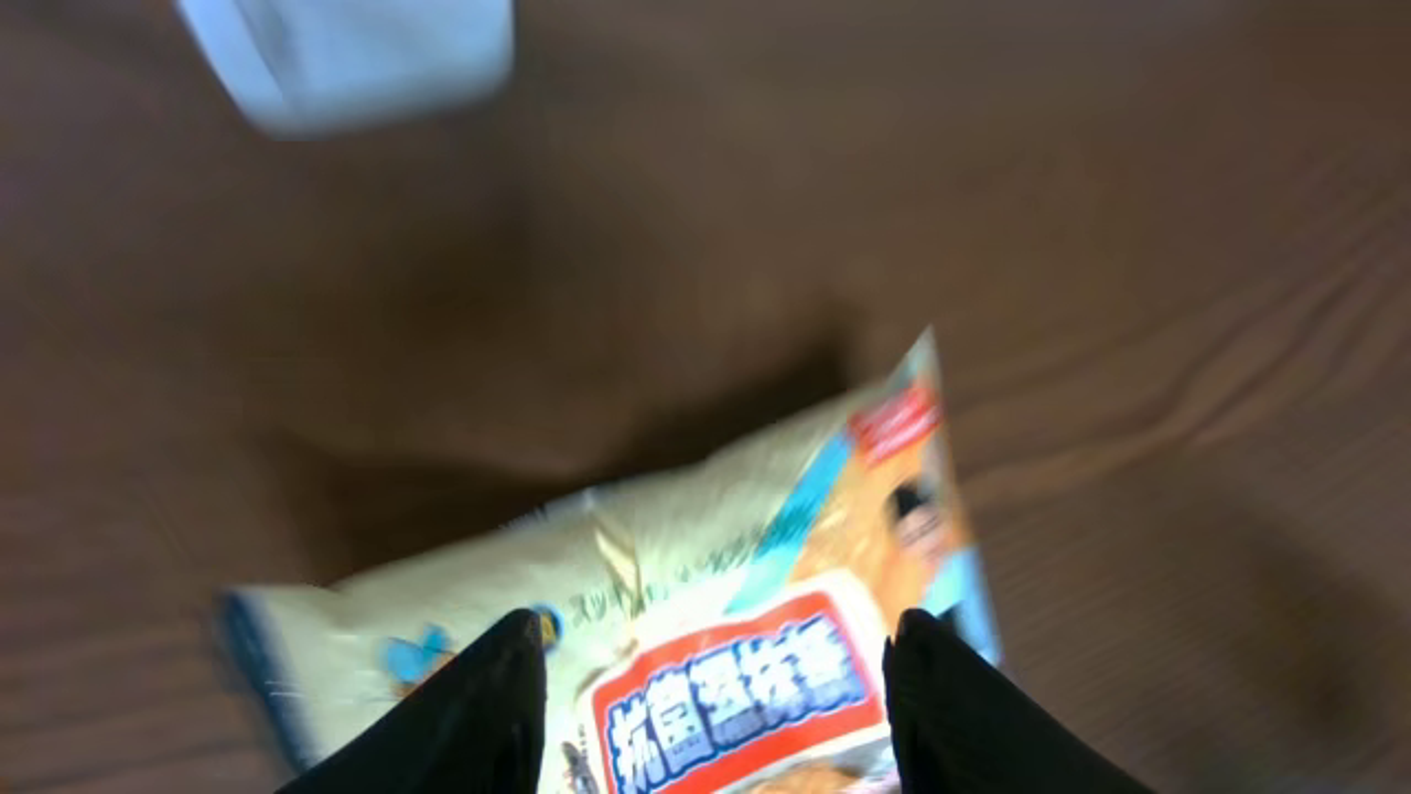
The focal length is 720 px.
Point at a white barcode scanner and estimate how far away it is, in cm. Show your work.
Location: (331, 67)
Edge pixels: (214, 69), (510, 69)
Span in the image = 510 - 214 = 296 px
Actual span ≈ 9.1 cm
Distance from the camera = focal length · actual span / span in the image = 720 · 9.1 / 296 = 22.1 cm
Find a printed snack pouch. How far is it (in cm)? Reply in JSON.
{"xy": [816, 510], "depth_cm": 20.2}
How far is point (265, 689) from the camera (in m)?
0.173
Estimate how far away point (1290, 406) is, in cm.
35.3
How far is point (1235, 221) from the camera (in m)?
0.371
